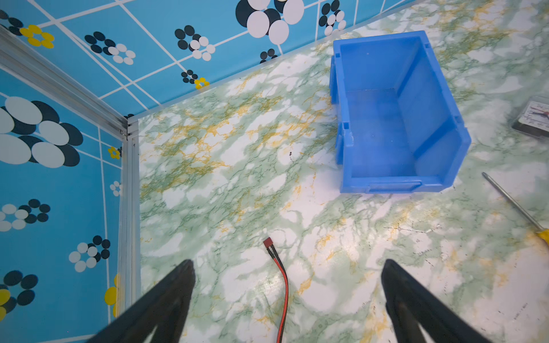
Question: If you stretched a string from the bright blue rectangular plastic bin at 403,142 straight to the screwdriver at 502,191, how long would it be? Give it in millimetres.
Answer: Roughly 161 mm

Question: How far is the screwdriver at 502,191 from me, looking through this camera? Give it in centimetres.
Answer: Roughly 31.1 cm

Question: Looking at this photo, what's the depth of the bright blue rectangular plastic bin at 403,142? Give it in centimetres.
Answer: Roughly 36.6 cm

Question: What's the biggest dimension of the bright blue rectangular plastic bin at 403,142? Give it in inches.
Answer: Roughly 9.8 in

